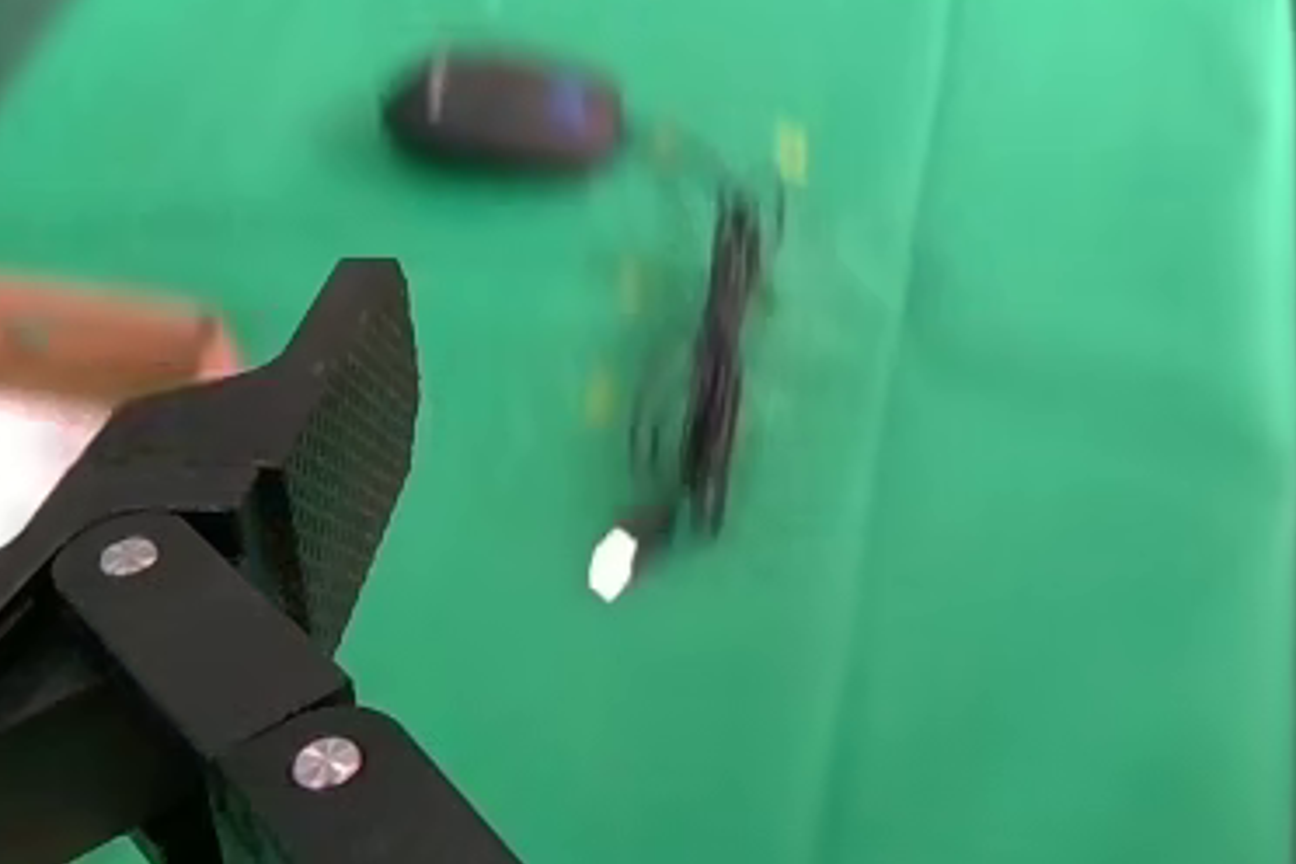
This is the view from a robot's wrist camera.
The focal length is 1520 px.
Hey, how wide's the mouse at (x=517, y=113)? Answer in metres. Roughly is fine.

roughly 0.05 m

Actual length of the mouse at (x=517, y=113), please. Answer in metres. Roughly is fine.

roughly 0.10 m

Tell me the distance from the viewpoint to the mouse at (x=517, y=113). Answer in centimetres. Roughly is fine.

roughly 65 cm

